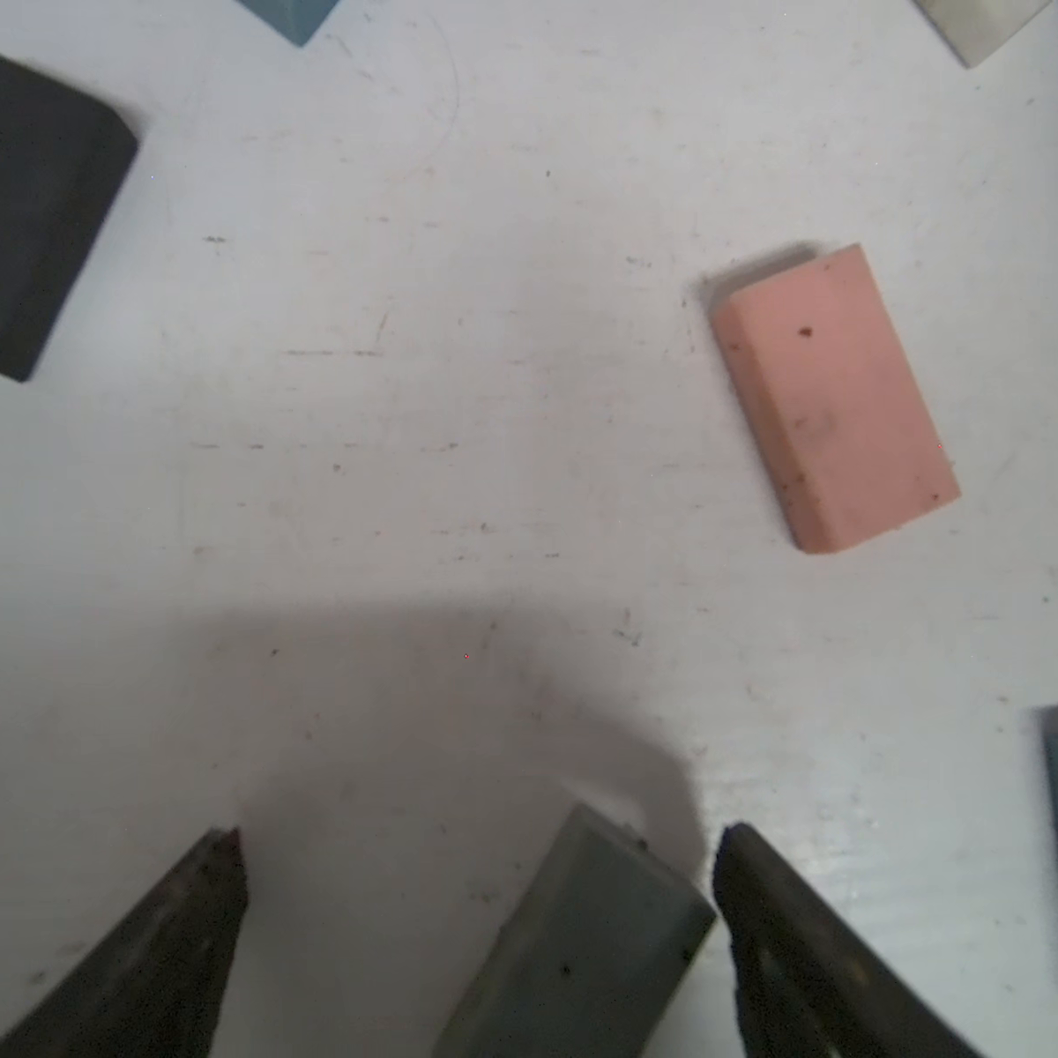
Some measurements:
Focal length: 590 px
Question: To put the teal eraser near column 596, row 945 on the opposite side of the pink eraser near column 831, row 398 in the camera's view, should it be moved right or left?
Answer: right

Question: Which side of the photo, bottom or top, should a crop start from so that the pink eraser near column 831, row 398 disappears before the teal eraser near column 596, row 945?
Answer: top

